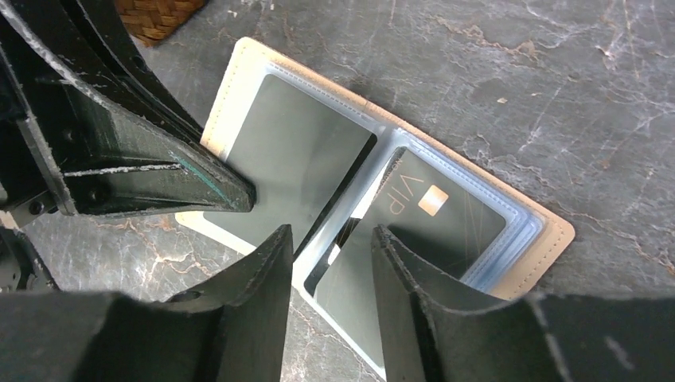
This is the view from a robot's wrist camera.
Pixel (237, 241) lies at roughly 0.178 m from the camera.
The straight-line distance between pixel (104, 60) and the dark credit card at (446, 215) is 0.157 m.
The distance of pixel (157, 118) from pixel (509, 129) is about 0.148 m.
